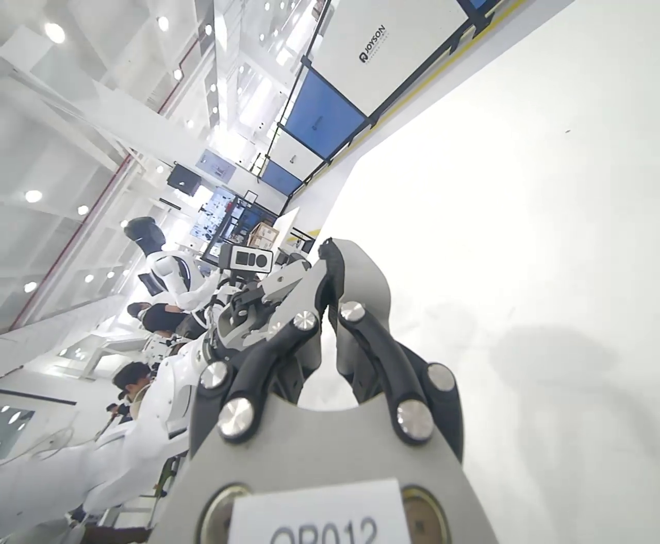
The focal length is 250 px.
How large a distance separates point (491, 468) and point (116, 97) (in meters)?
5.189

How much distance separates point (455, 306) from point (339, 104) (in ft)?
10.463

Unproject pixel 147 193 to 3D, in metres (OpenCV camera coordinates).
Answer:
(-4.045, -1.466, 4.966)

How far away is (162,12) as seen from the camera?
11.790 ft

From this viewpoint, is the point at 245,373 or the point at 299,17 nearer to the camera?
the point at 245,373

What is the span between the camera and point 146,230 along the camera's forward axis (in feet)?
5.239

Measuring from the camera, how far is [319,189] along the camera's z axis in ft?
11.984

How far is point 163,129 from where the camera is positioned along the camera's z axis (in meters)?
3.645

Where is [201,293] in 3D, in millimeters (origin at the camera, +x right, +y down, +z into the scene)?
(-839, 207, 1471)

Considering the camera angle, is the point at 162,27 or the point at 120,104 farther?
the point at 162,27

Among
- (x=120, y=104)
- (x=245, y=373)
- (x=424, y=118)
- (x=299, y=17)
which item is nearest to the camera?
(x=245, y=373)

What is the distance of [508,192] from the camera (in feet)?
0.782

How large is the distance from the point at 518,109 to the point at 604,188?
16.4cm

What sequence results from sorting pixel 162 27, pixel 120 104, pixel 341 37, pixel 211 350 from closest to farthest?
pixel 211 350 → pixel 341 37 → pixel 120 104 → pixel 162 27

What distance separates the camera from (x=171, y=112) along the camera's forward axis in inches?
176.24

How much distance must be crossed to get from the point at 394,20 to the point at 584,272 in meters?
2.622

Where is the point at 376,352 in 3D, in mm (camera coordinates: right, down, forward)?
(14, 29, 73)

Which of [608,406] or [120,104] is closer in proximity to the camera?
[608,406]

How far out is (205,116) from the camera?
5080 mm

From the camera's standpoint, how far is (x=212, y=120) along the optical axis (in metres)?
5.158

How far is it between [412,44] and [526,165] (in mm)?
2528

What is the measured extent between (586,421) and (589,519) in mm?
45

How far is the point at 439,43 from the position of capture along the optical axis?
6.295 ft
